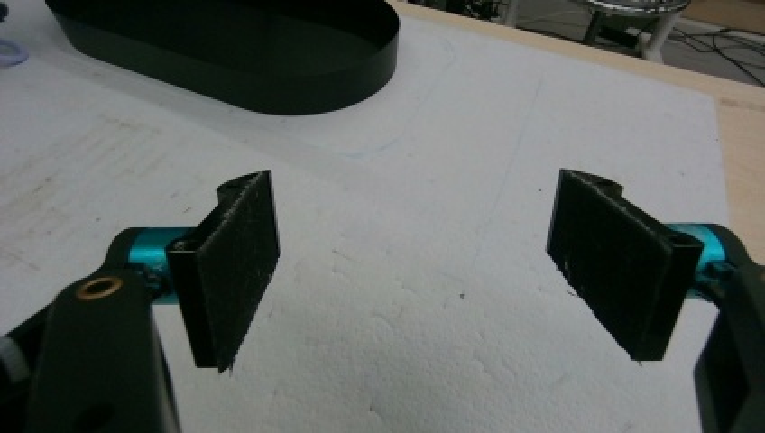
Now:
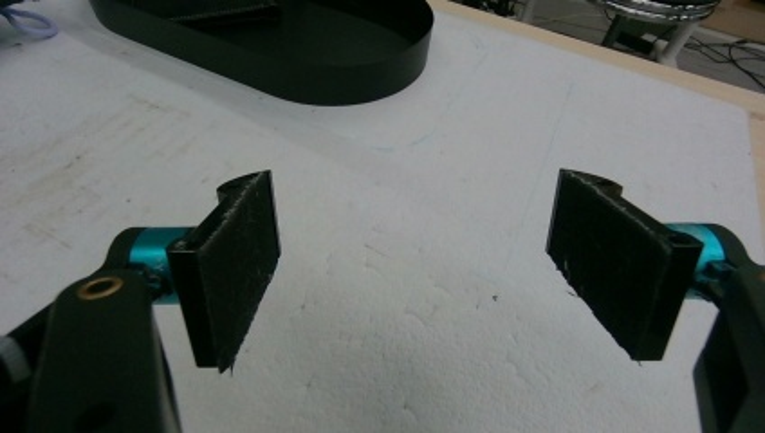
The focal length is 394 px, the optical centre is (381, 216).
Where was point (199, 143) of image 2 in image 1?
[169, 159]
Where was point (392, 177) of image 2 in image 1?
[360, 182]
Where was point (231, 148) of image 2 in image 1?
[201, 162]
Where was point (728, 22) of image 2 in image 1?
[710, 11]
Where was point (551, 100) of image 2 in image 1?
[520, 97]
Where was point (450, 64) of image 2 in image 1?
[419, 67]
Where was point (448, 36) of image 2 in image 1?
[418, 41]
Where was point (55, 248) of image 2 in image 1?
[22, 270]
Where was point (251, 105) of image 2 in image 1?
[222, 119]
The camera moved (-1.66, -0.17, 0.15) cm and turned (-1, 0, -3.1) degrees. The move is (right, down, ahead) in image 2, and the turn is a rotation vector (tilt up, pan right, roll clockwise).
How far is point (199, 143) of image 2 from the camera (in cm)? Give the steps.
In image 1: (169, 159)
Lens distortion: small
With the camera's turn undone = (169, 159) rotated by (1, 0, 3.1) degrees = (172, 141)
Shift in x = 172 − 199 = -27 px
Pixels from centre = 172 − 381 = -209 px
Depth = (focal length × move right − pixels from centre × move ahead) ÷ shift = (394 × (-1.66) − (-209) × 0.15) ÷ (-27) = (-654.04 − (-31.35)) ÷ (-27) = -622.69 ÷ (-27) = 23.1 cm
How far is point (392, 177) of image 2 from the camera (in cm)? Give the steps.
In image 1: (360, 182)
Lens distortion: small
With the camera's turn undone = (360, 182) rotated by (1, 0, 3.1) degrees = (362, 174)
Shift in x = 362 − 392 = -30 px
Pixels from centre = 362 − 381 = -19 px
Depth = (focal length × move right − pixels from centre × move ahead) ÷ shift = (394 × (-1.66) − (-19) × 0.15) ÷ (-30) = (-654.04 − (-2.85)) ÷ (-30) = -651.19 ÷ (-30) = 21.7 cm
